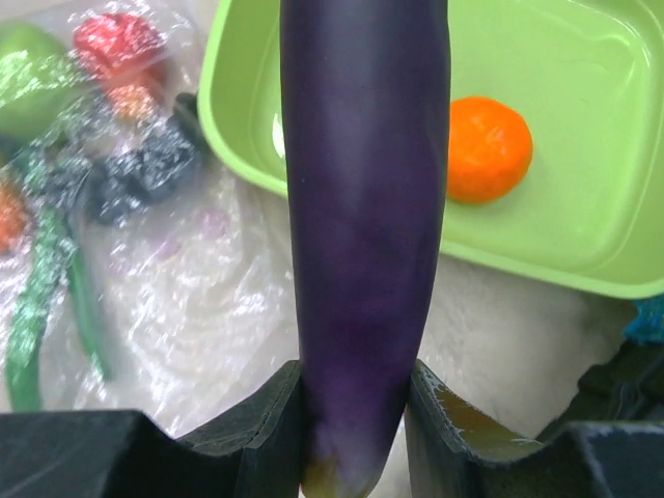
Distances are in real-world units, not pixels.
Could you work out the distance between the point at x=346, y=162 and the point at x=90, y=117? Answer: 12 inches
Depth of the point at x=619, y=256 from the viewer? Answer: 13 inches
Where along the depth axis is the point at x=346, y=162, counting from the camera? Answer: 4 inches
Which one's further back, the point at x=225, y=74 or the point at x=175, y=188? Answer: the point at x=175, y=188
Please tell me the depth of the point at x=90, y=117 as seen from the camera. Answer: 13 inches
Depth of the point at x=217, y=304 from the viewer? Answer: 14 inches
